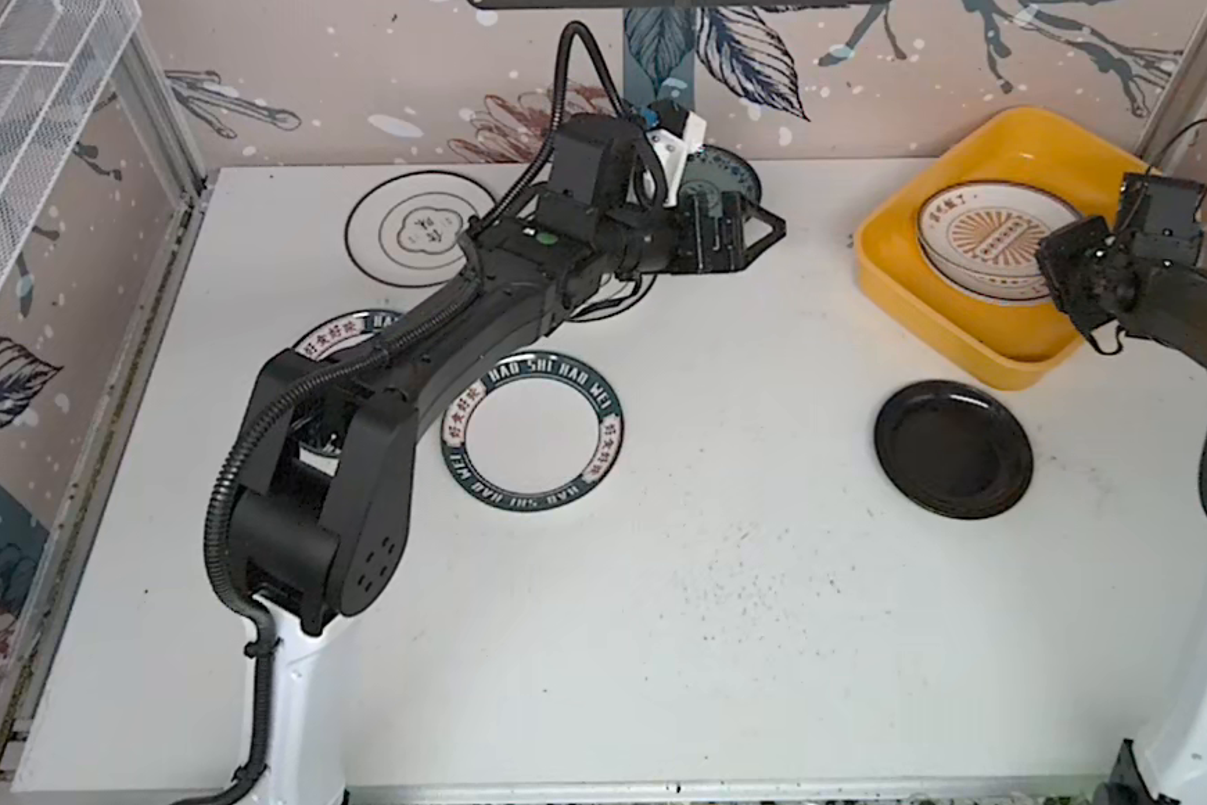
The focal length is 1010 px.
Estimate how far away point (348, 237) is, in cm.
114.7
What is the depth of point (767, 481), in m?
0.967
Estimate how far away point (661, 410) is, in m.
1.000
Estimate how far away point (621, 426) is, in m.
0.984
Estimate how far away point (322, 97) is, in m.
1.194
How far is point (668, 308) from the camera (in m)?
1.089
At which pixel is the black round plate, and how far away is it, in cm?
(945, 444), 96.8 cm
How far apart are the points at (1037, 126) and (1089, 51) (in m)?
0.099
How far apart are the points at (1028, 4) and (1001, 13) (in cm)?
2.9
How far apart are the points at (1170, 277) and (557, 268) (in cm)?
46.8
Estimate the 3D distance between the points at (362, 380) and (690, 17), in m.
0.693
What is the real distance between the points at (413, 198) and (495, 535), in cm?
44.2
